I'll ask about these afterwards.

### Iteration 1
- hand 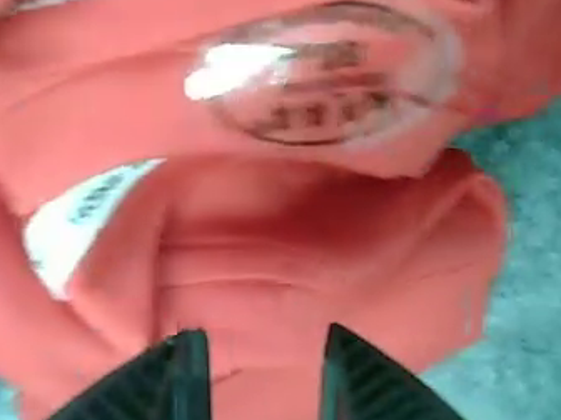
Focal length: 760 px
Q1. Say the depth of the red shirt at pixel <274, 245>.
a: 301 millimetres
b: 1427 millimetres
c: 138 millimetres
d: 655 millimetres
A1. c

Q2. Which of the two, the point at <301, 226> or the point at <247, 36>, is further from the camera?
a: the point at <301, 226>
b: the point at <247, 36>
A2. a


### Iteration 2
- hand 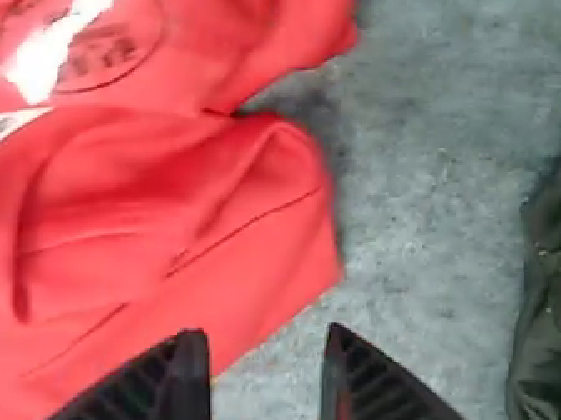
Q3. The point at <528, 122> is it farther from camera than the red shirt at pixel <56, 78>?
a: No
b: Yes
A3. b

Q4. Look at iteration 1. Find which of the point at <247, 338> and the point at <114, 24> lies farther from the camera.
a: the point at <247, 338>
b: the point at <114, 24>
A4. a


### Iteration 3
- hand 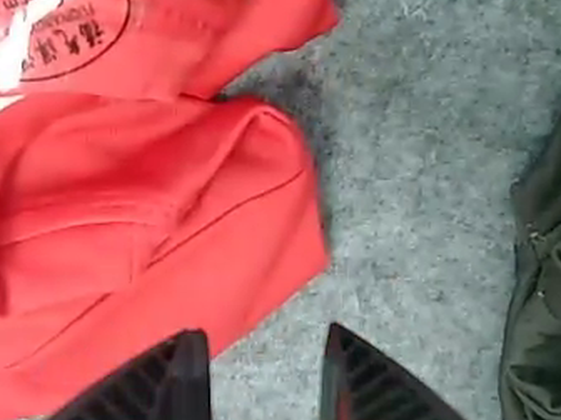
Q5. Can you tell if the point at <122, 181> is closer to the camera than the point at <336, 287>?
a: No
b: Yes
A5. b

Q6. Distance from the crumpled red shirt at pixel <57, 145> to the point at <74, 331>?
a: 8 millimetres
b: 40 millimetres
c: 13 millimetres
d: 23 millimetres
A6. b

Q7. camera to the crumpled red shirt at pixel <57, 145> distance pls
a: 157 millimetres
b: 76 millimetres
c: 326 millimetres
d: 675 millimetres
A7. a

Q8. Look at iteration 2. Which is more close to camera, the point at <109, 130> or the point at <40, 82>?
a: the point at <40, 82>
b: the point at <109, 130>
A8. a

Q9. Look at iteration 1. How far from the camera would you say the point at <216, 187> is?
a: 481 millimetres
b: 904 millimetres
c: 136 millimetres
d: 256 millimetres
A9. c

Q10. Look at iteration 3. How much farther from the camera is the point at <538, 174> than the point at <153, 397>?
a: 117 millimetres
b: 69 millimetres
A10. b

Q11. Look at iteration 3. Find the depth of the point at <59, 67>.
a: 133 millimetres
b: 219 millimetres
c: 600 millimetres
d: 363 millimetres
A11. a

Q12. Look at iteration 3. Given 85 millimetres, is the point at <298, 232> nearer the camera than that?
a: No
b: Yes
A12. a

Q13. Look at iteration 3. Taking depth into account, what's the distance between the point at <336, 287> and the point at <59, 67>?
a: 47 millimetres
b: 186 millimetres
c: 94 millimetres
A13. c

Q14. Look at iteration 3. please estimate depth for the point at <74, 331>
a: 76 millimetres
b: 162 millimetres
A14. b

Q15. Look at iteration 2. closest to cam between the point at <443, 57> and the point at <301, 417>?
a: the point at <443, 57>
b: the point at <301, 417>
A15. a

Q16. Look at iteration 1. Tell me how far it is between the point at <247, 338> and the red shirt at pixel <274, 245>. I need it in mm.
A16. 18 millimetres.

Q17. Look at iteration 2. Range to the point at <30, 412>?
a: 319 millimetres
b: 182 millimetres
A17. b

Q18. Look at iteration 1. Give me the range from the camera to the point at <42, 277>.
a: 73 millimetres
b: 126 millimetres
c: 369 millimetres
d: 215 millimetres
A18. b

